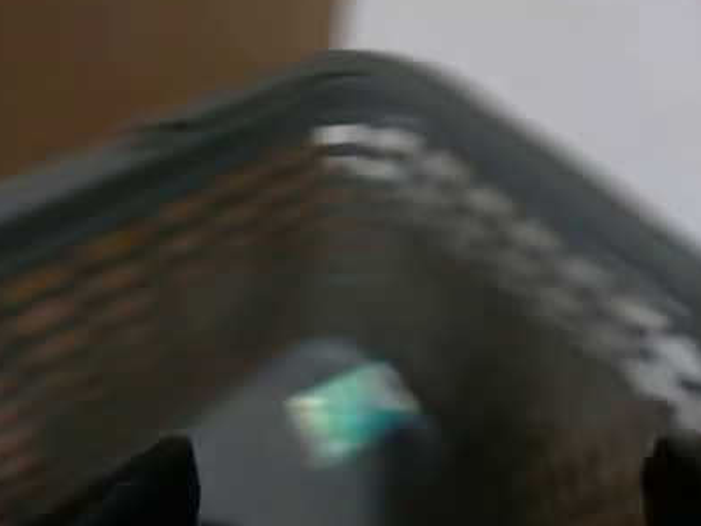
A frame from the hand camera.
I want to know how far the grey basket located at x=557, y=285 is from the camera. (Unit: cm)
34.4 cm.
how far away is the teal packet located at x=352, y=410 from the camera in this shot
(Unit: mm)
453 mm.
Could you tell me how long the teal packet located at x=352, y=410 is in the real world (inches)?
3.7 in.
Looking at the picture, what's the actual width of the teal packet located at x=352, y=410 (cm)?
6.2 cm.
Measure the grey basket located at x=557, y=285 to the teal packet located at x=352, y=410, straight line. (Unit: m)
0.201 m.
